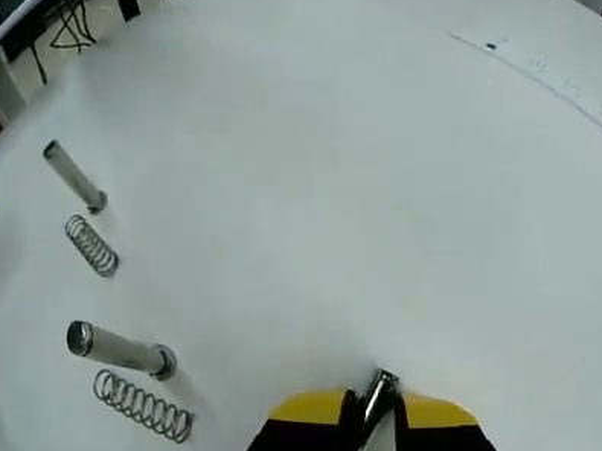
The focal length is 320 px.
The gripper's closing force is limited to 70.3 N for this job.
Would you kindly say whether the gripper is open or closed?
Closed on a metal object
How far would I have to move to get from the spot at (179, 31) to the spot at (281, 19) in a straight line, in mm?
about 127 millimeters
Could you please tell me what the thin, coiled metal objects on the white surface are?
They are metal springs.
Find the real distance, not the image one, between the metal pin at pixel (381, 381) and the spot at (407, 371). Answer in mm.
about 13 millimeters
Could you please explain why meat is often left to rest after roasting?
Resting lets the juices settle back through the meat, so less is lost when it is carved.
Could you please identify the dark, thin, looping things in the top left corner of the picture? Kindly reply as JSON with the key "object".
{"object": "cables"}
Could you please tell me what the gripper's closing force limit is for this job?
The gripper's closing force is limited to 70.3 N.
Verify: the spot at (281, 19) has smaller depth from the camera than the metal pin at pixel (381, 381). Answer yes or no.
no
